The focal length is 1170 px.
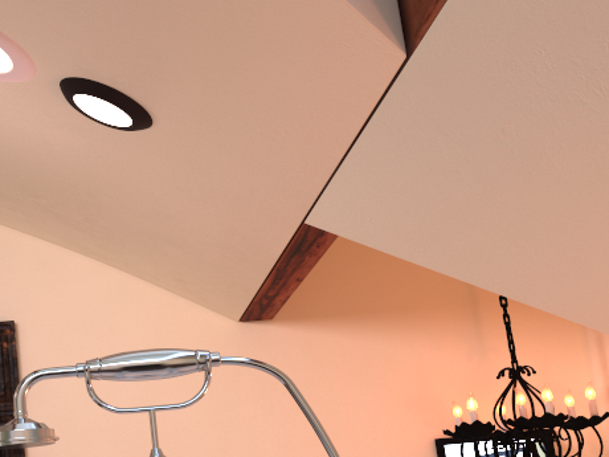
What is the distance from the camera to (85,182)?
3.47 metres

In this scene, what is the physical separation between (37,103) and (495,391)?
2.32 metres

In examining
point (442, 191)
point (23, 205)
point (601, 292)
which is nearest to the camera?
point (601, 292)

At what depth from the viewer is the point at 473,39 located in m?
1.80

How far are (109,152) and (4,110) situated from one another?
30 cm

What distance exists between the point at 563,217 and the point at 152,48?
90cm

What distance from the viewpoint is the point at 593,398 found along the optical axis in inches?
159

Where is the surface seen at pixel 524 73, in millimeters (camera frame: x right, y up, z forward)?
(320, 226, 1766)

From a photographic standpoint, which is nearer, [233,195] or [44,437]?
[44,437]

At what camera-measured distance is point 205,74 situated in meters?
2.40

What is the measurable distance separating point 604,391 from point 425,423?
689 mm

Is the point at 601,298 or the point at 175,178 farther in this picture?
the point at 175,178

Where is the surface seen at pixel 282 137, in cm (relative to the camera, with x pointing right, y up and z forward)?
(-5, 20, 254)

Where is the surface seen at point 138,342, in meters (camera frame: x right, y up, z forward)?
(-0.62, -0.43, 4.36)

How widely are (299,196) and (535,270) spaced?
79 centimetres

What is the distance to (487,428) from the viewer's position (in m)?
3.96

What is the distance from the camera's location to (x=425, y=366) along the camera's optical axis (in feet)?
14.8

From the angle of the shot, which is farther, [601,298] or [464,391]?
[464,391]

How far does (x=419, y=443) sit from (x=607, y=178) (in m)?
2.78

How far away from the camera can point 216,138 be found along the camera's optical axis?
2.71 meters

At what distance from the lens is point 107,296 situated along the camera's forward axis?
4395mm

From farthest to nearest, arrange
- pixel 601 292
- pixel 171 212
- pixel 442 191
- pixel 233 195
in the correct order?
pixel 171 212 > pixel 233 195 > pixel 442 191 > pixel 601 292

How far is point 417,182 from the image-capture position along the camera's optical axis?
7.59ft
